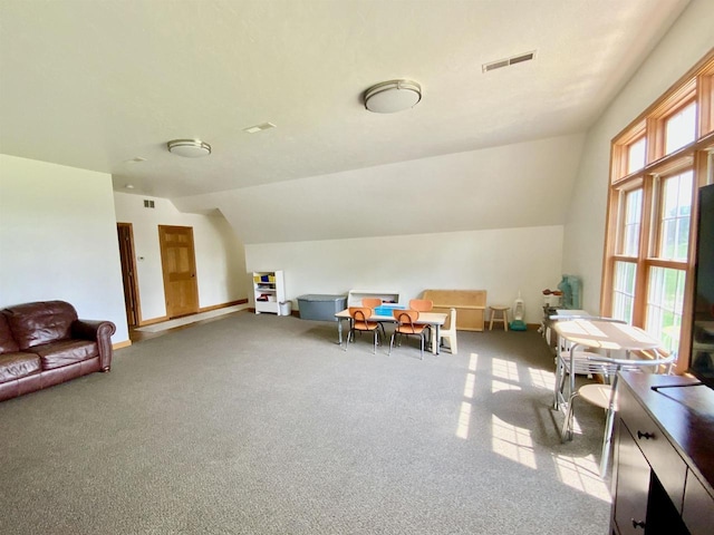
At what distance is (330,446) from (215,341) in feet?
11.8

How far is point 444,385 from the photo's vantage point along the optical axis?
3.31 m

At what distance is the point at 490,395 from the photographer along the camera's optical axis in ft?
10.0

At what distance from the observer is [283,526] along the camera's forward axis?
165 centimetres

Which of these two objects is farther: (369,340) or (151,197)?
(151,197)

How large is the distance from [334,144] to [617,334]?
3303 mm

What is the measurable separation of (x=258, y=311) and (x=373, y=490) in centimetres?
607

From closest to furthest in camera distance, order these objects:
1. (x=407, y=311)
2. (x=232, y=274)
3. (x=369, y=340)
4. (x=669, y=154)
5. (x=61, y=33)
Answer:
(x=61, y=33), (x=669, y=154), (x=407, y=311), (x=369, y=340), (x=232, y=274)

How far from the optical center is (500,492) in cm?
184

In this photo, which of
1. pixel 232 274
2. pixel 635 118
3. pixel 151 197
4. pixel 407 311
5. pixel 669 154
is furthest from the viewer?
pixel 232 274

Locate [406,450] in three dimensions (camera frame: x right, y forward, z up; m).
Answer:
(0.37, 2.25, -1.37)

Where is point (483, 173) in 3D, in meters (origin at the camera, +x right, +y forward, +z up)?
(1.88, 4.48, 1.40)

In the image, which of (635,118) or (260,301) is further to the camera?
(260,301)

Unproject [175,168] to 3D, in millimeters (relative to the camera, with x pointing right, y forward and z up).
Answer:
(-2702, 4488, 1471)

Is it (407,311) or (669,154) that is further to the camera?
(407,311)

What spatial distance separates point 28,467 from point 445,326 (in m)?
4.66

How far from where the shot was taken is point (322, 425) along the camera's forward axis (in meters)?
2.61

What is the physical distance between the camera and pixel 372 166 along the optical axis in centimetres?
470

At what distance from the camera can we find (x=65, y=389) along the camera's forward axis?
3.45 metres

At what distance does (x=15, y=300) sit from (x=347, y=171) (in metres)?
4.83

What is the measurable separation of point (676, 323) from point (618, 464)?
138 centimetres

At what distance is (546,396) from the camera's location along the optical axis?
2992mm

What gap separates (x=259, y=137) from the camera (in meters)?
3.39
